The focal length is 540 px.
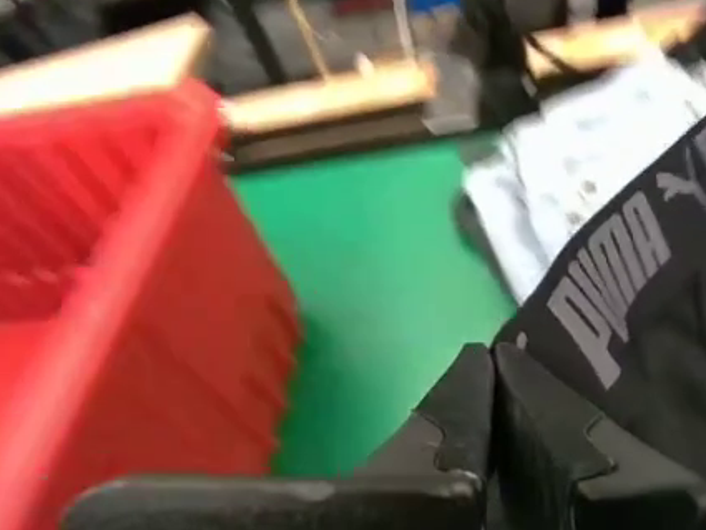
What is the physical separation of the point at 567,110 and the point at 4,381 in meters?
0.543

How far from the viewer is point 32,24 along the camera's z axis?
179.2 cm

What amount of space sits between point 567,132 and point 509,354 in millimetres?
381

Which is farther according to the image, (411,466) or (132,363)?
(132,363)

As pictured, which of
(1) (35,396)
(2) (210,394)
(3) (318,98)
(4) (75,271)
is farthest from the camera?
(3) (318,98)

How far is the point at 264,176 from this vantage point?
63.6 cm

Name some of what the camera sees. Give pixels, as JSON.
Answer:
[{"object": "grey PUMA waistband", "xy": [670, 225]}]

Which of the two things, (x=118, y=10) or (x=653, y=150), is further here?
(x=118, y=10)

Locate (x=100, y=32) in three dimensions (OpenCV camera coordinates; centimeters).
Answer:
(-83.5, -77.7, 193.7)

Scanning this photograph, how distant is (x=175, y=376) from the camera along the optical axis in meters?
0.287

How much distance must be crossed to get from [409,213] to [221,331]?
24.2cm

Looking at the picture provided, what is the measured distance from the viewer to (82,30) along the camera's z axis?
1.889m

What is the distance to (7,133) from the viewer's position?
390 millimetres

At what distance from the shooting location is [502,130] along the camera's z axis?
21.49 inches

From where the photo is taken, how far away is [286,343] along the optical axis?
43.1 centimetres

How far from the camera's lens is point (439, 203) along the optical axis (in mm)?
510

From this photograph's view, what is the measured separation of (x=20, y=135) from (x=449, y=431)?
16.01 inches

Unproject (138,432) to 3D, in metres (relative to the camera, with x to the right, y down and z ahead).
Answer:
(-0.096, 0.076, 0.255)
